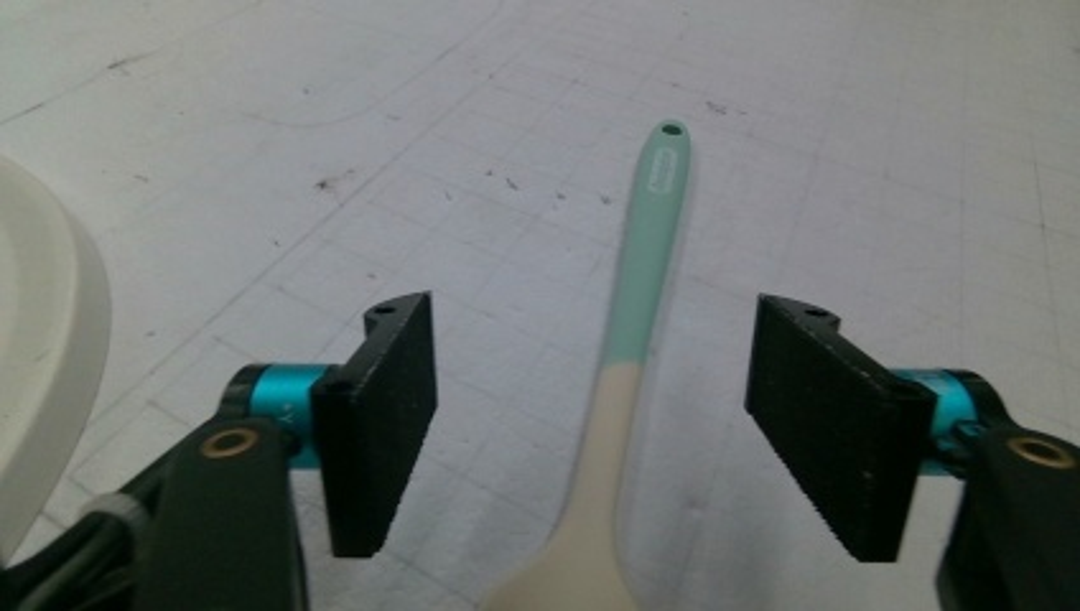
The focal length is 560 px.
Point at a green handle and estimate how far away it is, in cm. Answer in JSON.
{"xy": [660, 171], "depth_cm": 18.3}
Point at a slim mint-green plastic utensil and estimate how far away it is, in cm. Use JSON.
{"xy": [571, 579], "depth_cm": 10.5}
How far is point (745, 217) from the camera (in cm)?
17.4
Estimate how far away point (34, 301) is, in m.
0.127
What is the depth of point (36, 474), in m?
0.108
